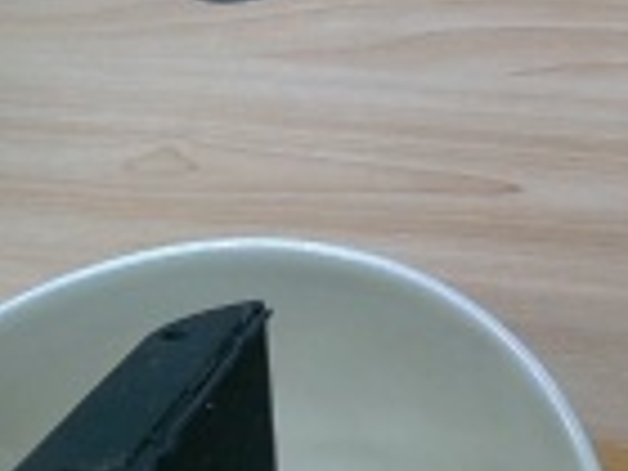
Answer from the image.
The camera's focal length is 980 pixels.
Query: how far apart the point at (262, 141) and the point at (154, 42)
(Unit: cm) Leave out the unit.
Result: 6
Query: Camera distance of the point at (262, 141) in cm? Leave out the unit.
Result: 29
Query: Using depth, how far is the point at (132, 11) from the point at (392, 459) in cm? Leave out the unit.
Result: 22
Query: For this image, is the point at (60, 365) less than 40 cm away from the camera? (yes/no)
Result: yes
